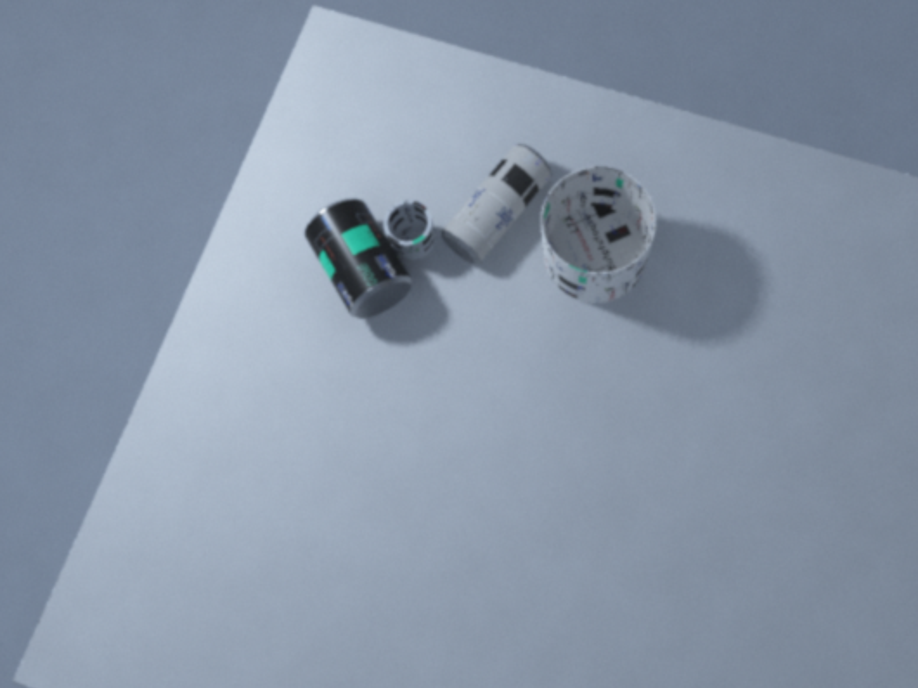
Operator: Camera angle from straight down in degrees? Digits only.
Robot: 16
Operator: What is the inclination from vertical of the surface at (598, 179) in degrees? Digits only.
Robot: 1
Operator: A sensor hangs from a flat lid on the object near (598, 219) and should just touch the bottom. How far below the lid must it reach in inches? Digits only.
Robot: 3.8
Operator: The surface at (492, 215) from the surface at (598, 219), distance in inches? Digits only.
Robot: 4.8
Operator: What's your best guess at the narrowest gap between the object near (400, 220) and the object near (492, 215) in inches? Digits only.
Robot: 0.3
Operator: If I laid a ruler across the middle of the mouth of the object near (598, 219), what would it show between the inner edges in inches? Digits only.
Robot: 4.4
